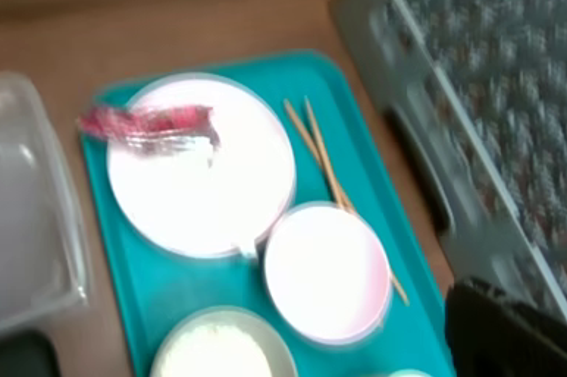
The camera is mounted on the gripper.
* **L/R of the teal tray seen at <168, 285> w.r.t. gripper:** left
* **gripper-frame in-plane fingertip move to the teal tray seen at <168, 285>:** 0.048 m to the left, then 0.254 m down
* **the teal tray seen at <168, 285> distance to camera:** 0.441 m
